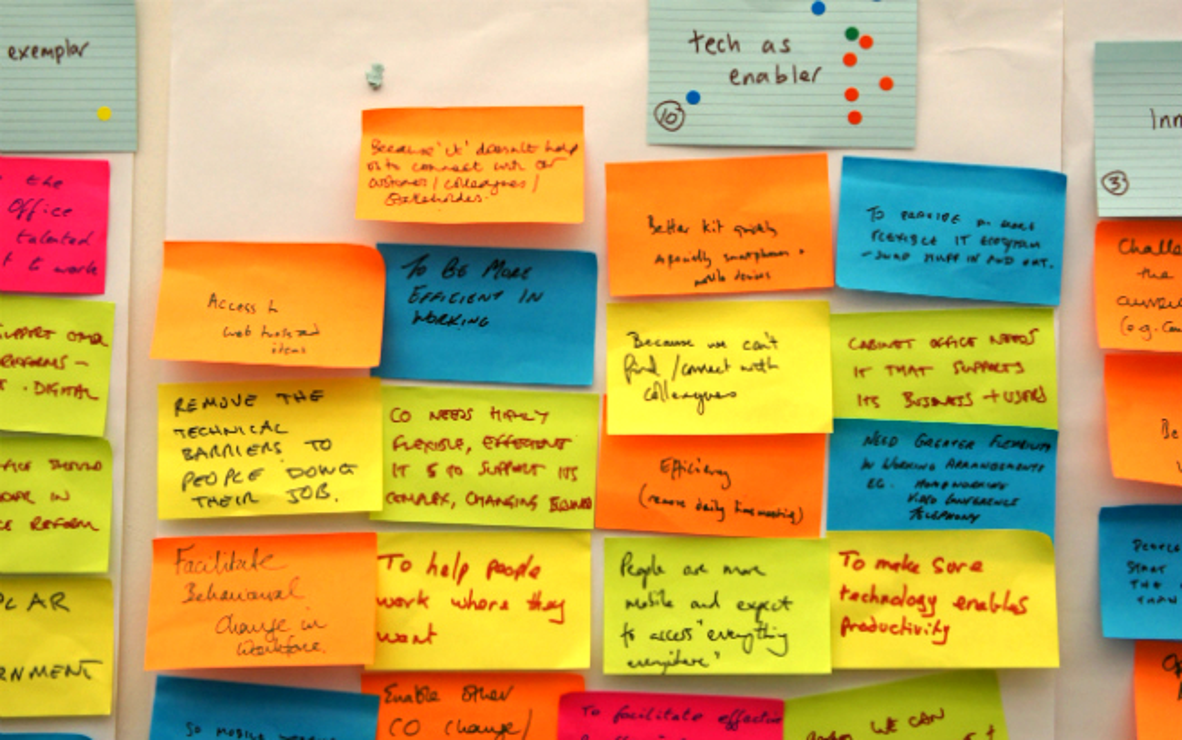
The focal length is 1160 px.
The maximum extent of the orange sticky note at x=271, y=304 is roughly 12 centimetres.
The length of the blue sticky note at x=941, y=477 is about 13 centimetres.
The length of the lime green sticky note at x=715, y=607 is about 13 centimetres.
